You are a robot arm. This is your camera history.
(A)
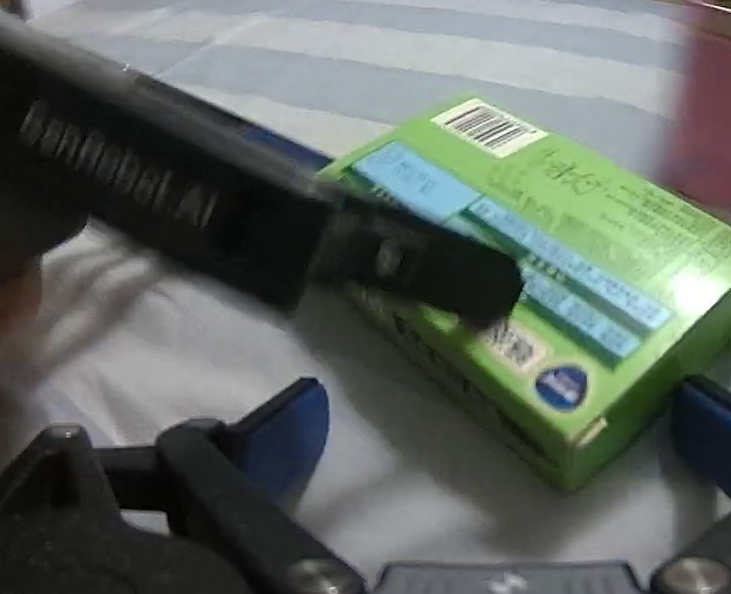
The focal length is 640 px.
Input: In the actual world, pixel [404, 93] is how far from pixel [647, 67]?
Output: approx. 5.3 inches
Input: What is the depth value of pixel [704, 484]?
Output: approx. 5.0 inches
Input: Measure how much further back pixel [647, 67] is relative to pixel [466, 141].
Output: approx. 4.9 inches
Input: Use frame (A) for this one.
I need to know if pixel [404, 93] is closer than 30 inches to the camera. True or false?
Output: true
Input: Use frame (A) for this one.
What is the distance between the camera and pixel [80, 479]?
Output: approx. 3.3 inches
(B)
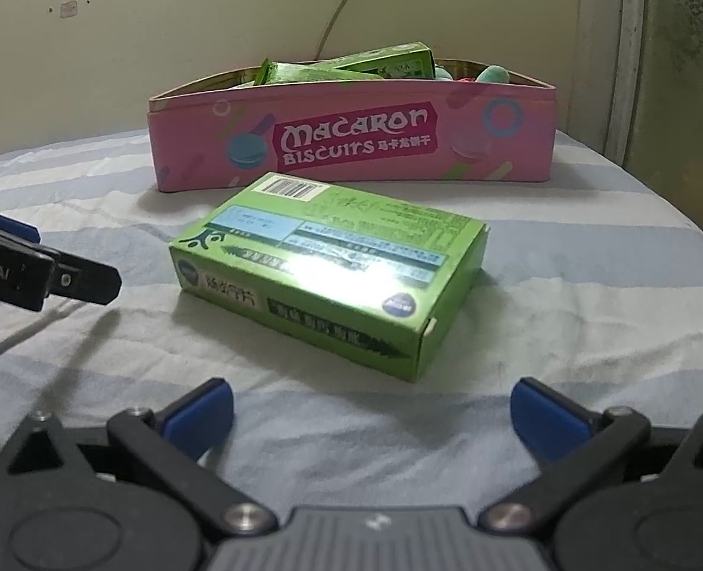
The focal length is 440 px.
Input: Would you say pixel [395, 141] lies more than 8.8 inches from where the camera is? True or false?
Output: true
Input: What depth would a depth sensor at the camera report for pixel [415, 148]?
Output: approx. 11.1 inches
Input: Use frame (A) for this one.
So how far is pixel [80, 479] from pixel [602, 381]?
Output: approx. 3.6 inches
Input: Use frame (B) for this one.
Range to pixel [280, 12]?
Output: approx. 19.4 inches
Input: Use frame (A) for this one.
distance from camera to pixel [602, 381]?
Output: approx. 4.5 inches
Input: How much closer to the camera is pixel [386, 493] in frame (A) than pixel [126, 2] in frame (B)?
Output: 12.8 inches
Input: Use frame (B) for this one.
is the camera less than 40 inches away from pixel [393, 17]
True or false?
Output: true
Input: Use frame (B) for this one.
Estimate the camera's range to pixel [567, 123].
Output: approx. 22.1 inches
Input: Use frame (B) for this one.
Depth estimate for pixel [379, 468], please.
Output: approx. 4.9 inches
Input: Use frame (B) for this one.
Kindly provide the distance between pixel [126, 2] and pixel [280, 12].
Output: approx. 9.0 inches
